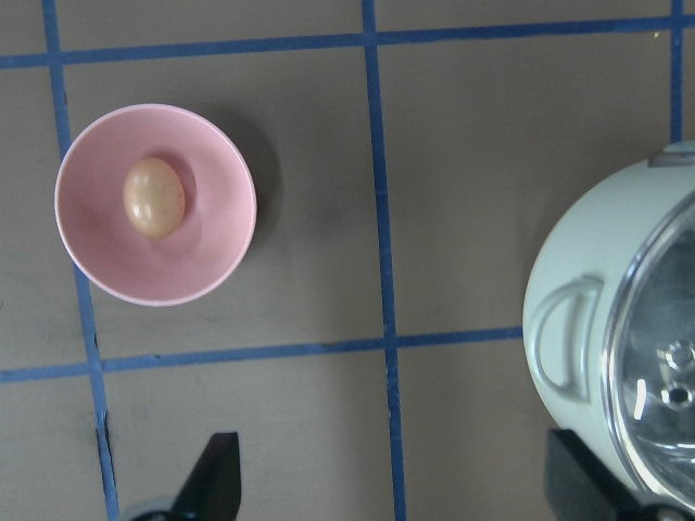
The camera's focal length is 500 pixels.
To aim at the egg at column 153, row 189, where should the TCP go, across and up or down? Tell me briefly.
Shift it 156 mm left and 88 mm up.
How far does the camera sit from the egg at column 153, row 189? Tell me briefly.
Roughly 367 mm.
